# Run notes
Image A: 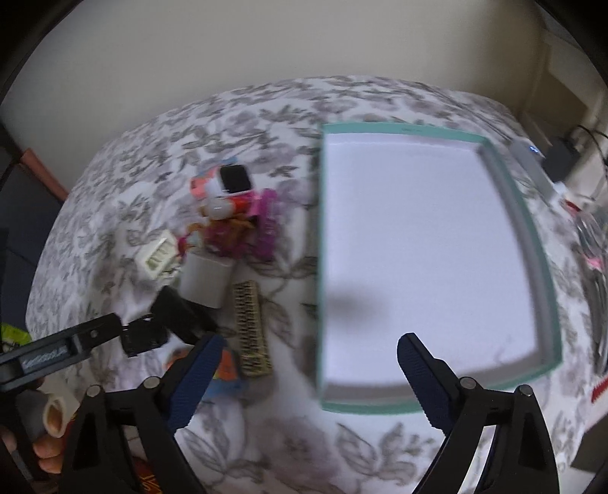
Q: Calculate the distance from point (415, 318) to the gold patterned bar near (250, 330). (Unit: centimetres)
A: Approx. 13.5 centimetres
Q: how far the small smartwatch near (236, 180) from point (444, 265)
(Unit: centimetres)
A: Approx. 21.6 centimetres
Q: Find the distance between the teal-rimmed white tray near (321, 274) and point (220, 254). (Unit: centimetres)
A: Approx. 9.4 centimetres
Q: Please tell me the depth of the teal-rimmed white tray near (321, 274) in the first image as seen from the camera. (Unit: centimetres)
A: Approx. 17.3 centimetres
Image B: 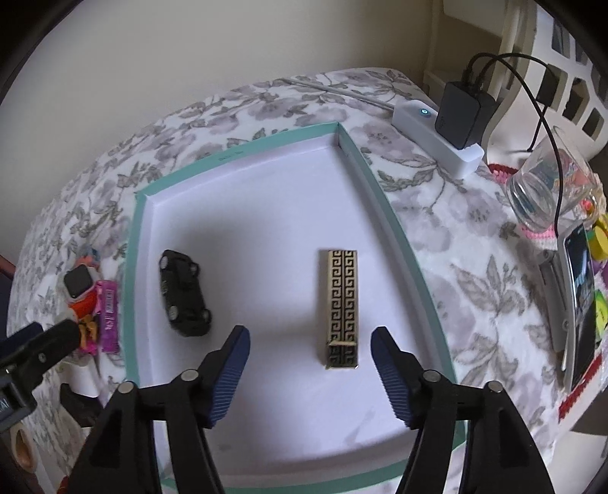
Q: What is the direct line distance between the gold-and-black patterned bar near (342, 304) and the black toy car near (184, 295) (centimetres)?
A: Approx. 11.6 centimetres
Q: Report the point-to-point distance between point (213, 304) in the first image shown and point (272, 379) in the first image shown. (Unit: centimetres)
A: Approx. 8.2 centimetres
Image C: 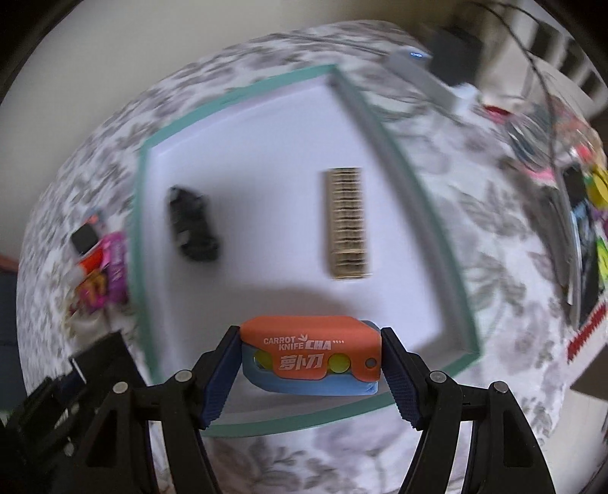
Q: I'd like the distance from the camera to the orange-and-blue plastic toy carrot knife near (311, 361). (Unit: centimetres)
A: Approx. 10.3 centimetres
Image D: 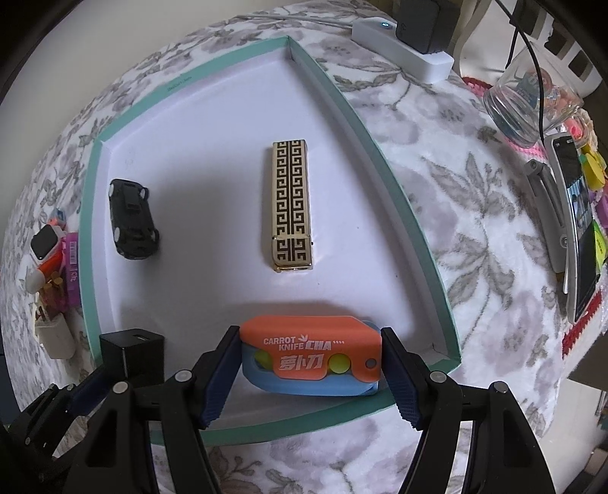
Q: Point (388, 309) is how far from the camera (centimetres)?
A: Approx. 12.8 centimetres
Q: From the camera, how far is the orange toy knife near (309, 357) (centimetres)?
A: Approx. 10.2 centimetres
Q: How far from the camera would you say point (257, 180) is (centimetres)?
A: Approx. 14.5 centimetres
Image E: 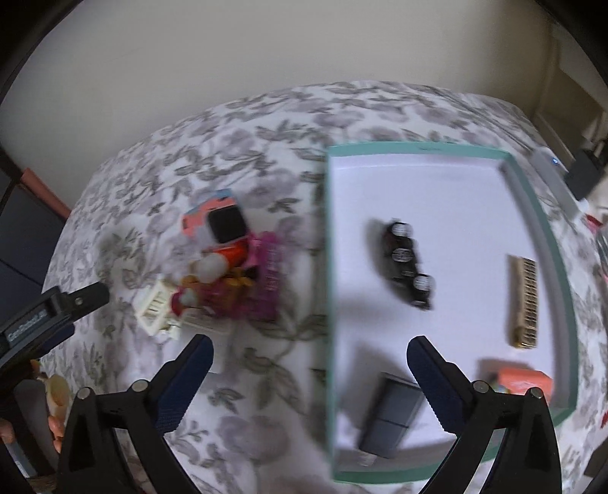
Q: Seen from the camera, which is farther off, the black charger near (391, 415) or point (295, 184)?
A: Point (295, 184)
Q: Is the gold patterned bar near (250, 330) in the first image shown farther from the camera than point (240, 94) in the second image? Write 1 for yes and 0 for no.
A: 0
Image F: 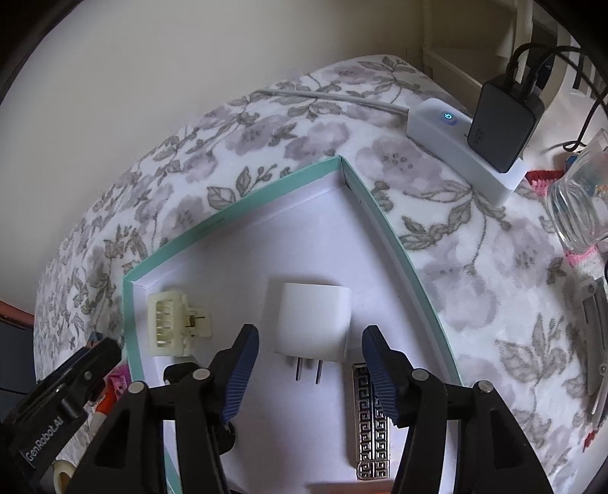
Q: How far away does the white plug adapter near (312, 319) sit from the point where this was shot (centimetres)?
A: Approx. 12.6 centimetres
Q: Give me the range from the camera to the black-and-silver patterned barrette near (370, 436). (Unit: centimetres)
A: Approx. 10.6 centimetres
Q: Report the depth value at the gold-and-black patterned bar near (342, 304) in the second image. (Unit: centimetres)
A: Approx. 15.0 centimetres
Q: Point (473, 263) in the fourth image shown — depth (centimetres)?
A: Approx. 12.8 centimetres
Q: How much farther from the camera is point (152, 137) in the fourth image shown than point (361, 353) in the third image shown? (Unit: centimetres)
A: 6.4 centimetres
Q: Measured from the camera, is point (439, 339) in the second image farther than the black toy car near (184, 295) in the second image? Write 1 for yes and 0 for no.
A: 0
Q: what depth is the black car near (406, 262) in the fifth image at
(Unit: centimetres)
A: Approx. 15.5 centimetres
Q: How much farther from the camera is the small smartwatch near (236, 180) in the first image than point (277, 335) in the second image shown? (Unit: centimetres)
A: 5.5 centimetres
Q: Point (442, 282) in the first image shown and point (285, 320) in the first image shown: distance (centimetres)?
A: Approx. 14.2 centimetres
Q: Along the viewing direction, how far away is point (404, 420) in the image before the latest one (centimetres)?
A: Approx. 10.7 centimetres
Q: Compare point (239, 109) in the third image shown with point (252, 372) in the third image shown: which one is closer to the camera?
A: Point (252, 372) in the third image shown
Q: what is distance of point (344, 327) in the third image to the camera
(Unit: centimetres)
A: Approx. 10.5 centimetres
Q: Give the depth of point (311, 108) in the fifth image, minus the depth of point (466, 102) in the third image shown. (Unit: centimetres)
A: 15.0 centimetres
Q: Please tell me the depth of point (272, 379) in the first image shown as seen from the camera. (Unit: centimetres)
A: Approx. 17.6 centimetres
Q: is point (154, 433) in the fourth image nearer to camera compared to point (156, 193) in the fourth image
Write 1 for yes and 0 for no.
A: 1
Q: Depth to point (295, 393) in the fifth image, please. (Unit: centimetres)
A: Approx. 16.6 centimetres
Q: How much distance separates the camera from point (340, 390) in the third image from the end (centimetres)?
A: Approx. 10.2 centimetres
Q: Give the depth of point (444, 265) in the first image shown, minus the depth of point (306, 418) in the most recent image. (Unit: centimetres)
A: 5.5 centimetres
